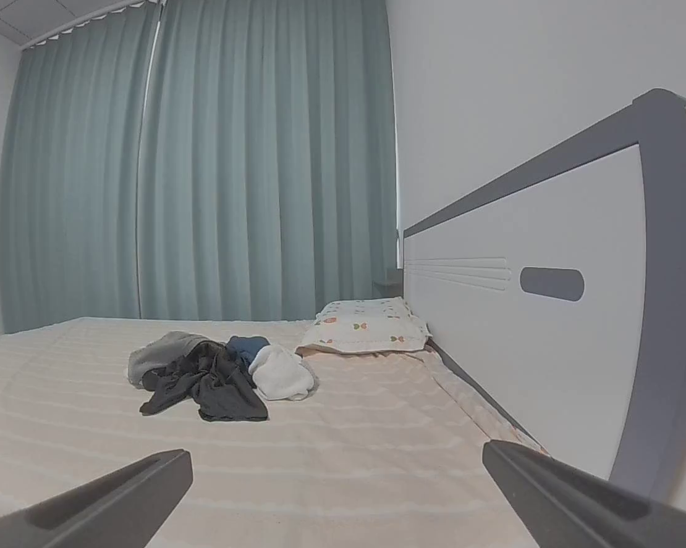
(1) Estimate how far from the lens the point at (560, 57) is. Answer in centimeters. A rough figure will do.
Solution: Approximately 33cm.
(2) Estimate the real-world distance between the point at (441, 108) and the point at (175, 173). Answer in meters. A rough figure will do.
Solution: It comes to 1.71m.
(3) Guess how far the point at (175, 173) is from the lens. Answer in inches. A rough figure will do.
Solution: Close to 74in.
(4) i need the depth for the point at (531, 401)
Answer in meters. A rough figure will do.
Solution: About 0.43m from the camera.
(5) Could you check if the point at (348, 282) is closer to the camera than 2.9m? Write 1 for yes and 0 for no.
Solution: 1
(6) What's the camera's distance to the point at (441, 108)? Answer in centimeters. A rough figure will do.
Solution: I'd say 93cm.
